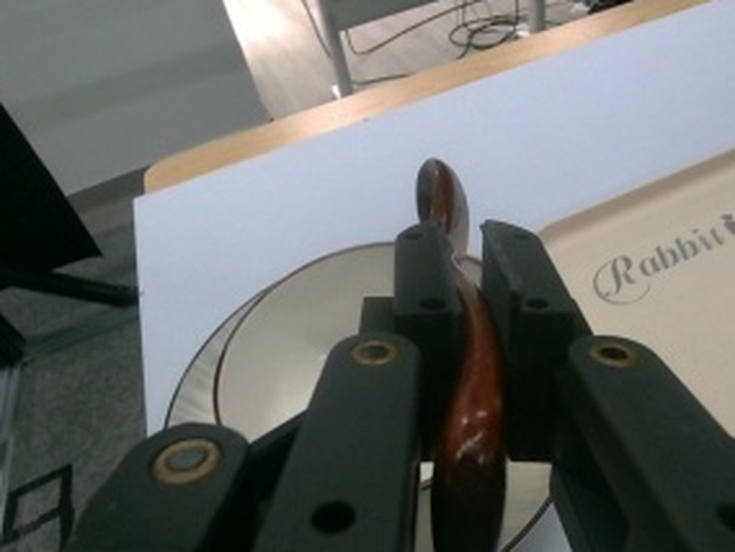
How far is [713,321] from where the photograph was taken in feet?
0.857

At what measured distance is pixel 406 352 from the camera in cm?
7.8

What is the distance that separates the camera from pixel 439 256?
0.102m

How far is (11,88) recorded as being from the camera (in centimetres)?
159.1

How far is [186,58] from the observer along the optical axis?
66.74 inches

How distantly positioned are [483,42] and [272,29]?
3.814 ft

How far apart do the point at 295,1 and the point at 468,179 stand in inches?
125.31

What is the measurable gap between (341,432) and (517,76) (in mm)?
498

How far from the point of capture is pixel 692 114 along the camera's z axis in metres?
0.395

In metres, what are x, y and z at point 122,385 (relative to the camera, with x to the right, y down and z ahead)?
(-0.529, 0.240, 1.273)

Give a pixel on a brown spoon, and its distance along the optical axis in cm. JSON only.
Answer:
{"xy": [465, 388], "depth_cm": 8.3}

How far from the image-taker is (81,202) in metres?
1.827

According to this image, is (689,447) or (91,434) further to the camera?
(91,434)

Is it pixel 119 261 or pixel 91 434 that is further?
pixel 119 261

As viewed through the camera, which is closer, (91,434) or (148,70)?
(91,434)

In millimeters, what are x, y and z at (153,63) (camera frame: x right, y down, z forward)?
(-605, -607, 1672)

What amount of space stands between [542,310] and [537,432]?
0.78 inches

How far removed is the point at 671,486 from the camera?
0.170 feet
